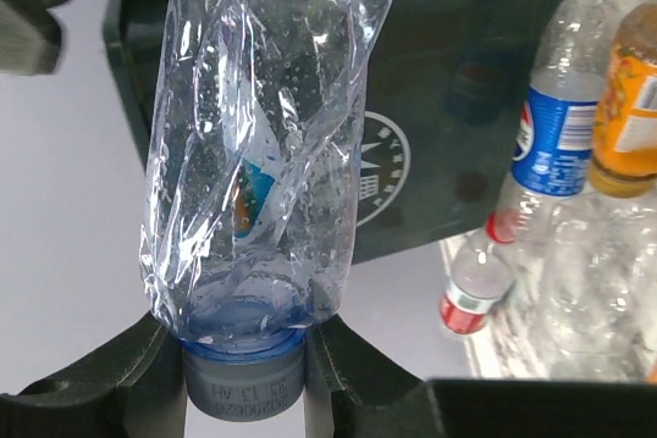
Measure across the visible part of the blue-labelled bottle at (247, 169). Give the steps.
True span: about 4.3 cm
Edges: (150, 158), (357, 183)
Span in the image = sqrt((357 - 150)^2 + (183 - 158)^2) = 209 px
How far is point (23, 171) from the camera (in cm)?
76.5
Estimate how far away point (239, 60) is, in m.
0.09
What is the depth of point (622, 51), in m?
0.25
